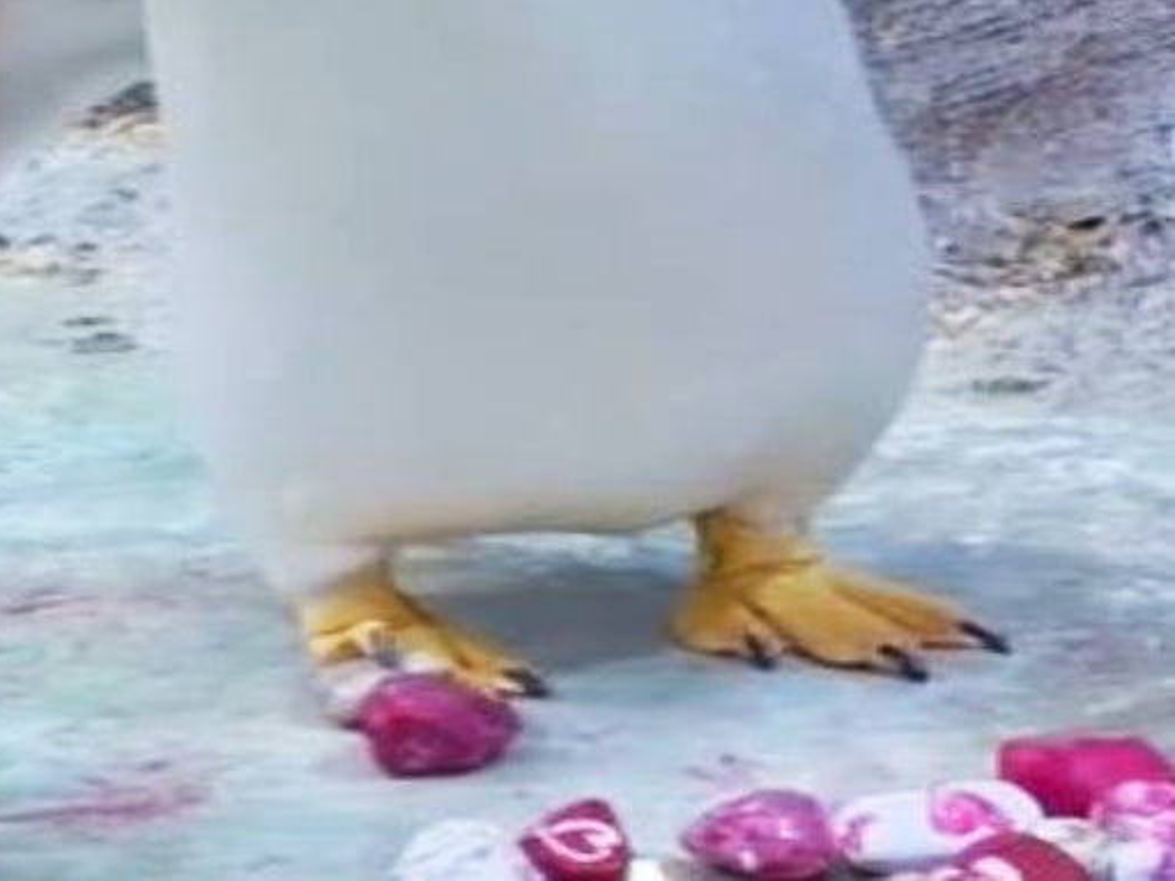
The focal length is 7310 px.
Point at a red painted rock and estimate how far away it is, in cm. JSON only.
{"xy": [435, 728], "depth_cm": 233.2}
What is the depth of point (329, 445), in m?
2.404
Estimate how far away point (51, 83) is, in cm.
255.9
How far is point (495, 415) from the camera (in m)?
2.387
